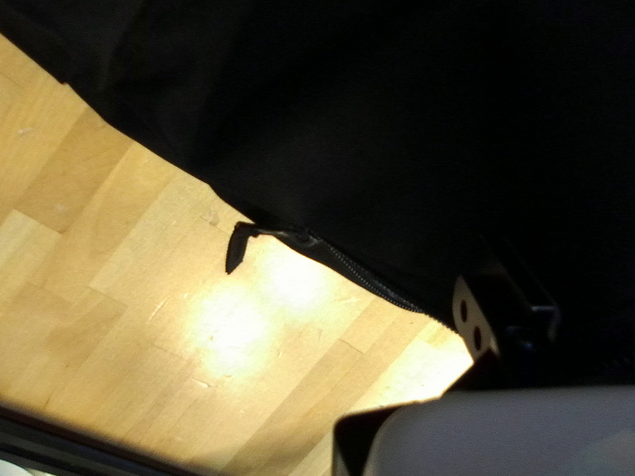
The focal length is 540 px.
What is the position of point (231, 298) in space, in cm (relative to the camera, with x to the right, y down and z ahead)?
(-5.6, 4.0, 35.2)

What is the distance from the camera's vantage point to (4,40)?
24.8 cm

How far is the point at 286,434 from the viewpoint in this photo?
42.2cm

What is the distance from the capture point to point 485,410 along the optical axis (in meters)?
0.079

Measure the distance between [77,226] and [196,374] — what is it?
0.132 m

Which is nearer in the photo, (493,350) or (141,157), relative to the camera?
(493,350)

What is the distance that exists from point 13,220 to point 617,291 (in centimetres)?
28.1

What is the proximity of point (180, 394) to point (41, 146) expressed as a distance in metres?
0.189

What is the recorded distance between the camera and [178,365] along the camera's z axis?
1.181 feet

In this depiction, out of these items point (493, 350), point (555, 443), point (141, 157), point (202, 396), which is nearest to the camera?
point (555, 443)

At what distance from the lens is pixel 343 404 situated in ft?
1.404

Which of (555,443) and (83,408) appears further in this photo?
(83,408)

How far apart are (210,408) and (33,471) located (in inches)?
4.68

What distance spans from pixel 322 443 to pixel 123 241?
239mm

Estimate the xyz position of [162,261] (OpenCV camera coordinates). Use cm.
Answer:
(-9.4, 1.4, 32.3)

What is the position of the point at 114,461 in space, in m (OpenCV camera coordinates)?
(-0.139, 0.152, 0.365)

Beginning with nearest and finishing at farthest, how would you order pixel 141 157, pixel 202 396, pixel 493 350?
1. pixel 493 350
2. pixel 141 157
3. pixel 202 396

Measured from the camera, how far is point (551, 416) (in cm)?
7.8

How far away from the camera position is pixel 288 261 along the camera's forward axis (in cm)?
35.3

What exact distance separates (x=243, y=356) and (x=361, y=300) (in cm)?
9.2

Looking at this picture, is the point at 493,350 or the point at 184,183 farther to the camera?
the point at 184,183

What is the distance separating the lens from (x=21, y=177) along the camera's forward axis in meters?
0.276

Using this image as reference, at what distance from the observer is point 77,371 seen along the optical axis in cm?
33.6
